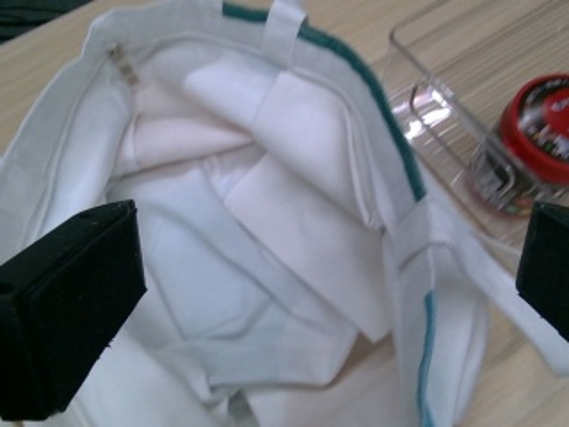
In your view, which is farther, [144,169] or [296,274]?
[144,169]

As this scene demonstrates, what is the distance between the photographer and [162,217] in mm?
288

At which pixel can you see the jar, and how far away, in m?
(560, 134), 0.199 m

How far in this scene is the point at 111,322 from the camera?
0.08 m

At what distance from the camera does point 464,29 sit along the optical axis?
1.090ft

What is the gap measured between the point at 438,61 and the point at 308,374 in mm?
271

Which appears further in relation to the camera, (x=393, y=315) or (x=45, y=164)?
(x=45, y=164)

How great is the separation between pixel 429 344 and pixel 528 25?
0.33 m

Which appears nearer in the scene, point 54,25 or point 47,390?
point 47,390

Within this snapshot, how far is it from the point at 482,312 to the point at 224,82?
219mm

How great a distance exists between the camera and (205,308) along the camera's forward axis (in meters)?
0.26

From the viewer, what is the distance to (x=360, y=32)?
1.121ft

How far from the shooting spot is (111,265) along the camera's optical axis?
80 mm

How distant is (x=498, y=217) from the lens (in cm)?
26.3

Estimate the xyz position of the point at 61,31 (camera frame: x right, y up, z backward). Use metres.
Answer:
(-0.214, 0.175, -0.379)

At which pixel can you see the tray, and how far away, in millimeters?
(450, 80), 314 millimeters

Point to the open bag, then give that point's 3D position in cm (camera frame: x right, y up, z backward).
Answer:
[219,221], at (-4.6, -0.6, -28.1)

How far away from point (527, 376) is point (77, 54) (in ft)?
1.46

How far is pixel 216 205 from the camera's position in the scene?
0.934 feet

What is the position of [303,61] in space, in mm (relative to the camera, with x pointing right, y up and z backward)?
(13, 101, -256)
